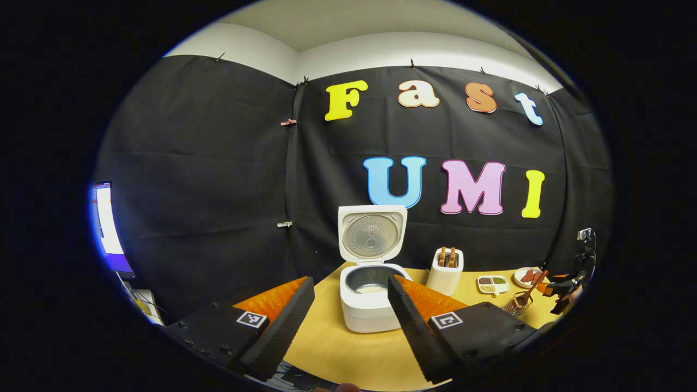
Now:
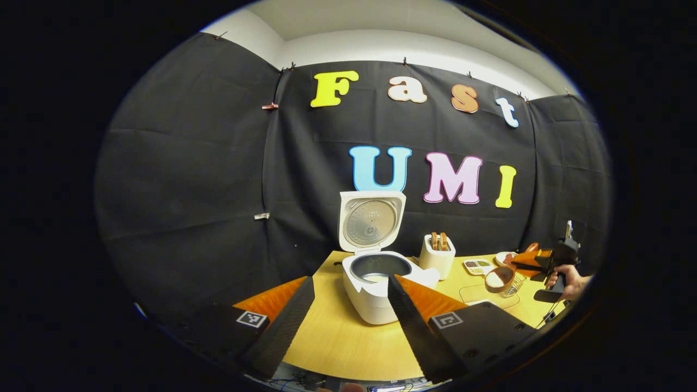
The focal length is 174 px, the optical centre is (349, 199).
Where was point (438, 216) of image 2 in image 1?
[457, 229]
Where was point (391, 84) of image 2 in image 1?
[400, 90]
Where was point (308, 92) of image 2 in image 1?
[322, 106]
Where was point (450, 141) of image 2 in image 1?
[467, 147]
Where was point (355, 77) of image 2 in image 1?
[364, 87]
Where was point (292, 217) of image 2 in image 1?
[312, 226]
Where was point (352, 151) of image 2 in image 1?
[365, 163]
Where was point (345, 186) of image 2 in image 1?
[361, 198]
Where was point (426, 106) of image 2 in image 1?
[439, 111]
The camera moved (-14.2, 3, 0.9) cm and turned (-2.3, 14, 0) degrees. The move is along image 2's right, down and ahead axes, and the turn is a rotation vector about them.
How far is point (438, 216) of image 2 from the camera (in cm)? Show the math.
In image 1: (457, 229)
Lens distortion: too large to triangulate
Depth ≈ 86.3 cm
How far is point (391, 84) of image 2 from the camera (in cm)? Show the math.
In image 1: (400, 90)
Lens distortion: too large to triangulate
Depth ≈ 77.5 cm
